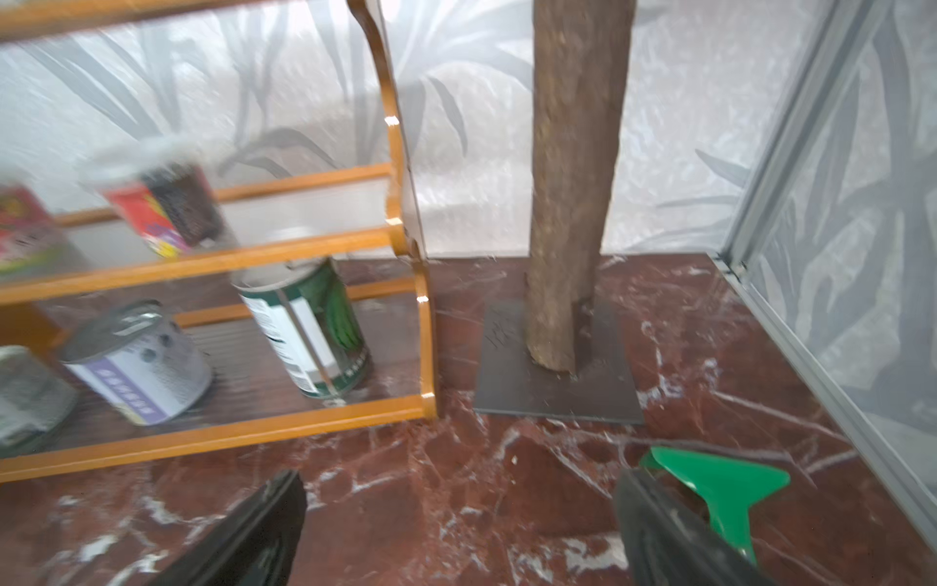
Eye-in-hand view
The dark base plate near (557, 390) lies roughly 22.7 cm from the fingertips.
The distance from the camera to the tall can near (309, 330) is 26.2 cm.
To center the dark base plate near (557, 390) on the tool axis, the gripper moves 8.9 cm right and 11.9 cm down.
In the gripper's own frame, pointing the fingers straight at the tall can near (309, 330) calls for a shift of 12.1 cm left and 5.3 cm down.
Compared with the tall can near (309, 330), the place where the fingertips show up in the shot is lower.
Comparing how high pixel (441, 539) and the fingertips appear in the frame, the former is lower.
